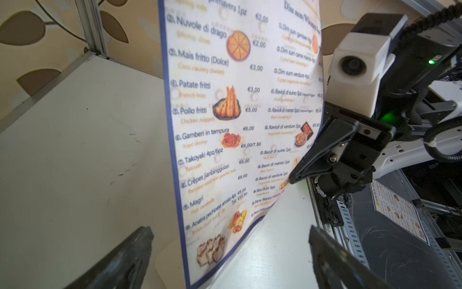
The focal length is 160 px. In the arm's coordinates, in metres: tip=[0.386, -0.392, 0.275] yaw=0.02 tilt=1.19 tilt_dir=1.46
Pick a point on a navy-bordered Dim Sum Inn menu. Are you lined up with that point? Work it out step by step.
Navy-bordered Dim Sum Inn menu: pixel (225, 112)
Where the gripper would land if lowered straight down: (211, 249)
Error right in the image ≈ -0.014 m (measured parallel to the ground, though from here the point appears right of the landing spot)
Error up in the image ≈ 0.063 m
Image right, in the arm's axes = (cos(yaw), sin(yaw)) = (cos(0.02), sin(0.02)) = (1.000, 0.020)
Image up, in the arm's axes = (-sin(yaw), cos(yaw)) = (-0.020, 1.000)
Move = error right × image right + error up × image up = -0.014 × (1.000, 0.020) + 0.063 × (-0.020, 1.000) = (-0.015, 0.063) m
Goal = tip + move = (0.386, -0.392) + (-0.015, 0.063) = (0.371, -0.329) m
Distance to move = √((-0.015)² + 0.063²) = 0.065 m
Lined up (within 0.02 m)? 0.065 ≥ 0.02, so no
